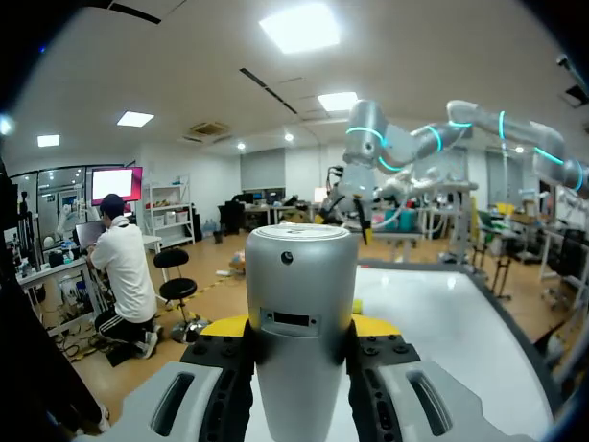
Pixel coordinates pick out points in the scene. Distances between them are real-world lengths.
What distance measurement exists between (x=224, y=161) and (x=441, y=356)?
20.559 ft

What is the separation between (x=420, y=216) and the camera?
430.0 centimetres

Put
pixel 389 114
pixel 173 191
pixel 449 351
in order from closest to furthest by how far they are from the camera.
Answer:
pixel 449 351 → pixel 389 114 → pixel 173 191

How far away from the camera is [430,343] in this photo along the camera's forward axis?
27.6 cm

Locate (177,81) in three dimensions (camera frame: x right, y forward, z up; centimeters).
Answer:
(-151.4, 182.2, 180.9)

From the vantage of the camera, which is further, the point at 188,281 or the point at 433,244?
the point at 433,244

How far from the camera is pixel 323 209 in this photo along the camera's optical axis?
504 millimetres

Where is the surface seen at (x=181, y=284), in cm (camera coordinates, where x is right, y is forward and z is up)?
(-88.6, 135.9, -48.2)

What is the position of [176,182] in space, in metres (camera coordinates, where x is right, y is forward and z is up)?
(-2.951, 4.391, 0.977)

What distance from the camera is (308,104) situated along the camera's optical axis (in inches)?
122.39

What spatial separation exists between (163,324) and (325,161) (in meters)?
4.839

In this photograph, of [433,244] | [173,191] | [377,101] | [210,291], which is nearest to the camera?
[210,291]

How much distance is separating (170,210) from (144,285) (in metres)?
3.826

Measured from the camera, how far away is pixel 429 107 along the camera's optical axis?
2545 millimetres

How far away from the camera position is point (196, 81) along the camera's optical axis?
76.76 inches

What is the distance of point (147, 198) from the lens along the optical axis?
3761 millimetres

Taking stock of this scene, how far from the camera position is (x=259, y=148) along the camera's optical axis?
5.456m

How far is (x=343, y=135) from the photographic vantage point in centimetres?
451.8

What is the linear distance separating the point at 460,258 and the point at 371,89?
259.9 cm

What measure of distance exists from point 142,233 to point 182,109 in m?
2.862

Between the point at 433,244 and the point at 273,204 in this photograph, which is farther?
the point at 273,204

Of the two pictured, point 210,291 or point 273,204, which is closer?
point 210,291

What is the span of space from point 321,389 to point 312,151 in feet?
17.785
